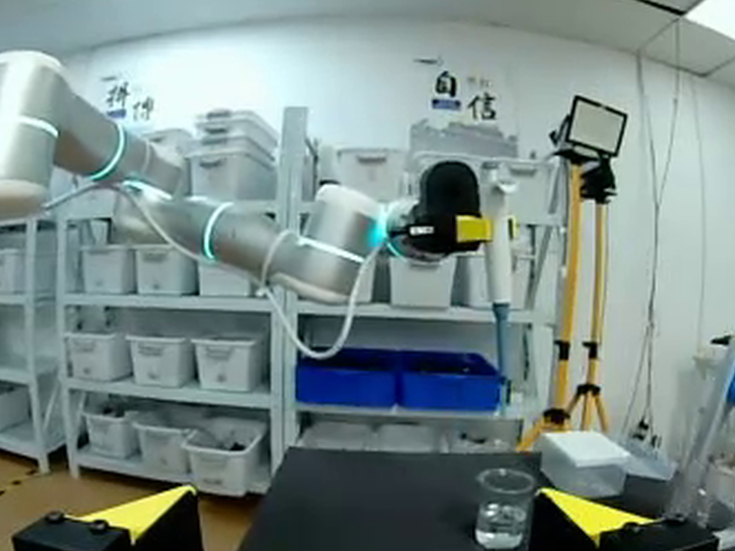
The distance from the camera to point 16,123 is 1.2 feet.
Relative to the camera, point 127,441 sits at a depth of 6.6 feet.
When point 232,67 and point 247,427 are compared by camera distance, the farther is point 232,67.
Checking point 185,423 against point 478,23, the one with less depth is point 185,423.
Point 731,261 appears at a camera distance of 7.9 feet.
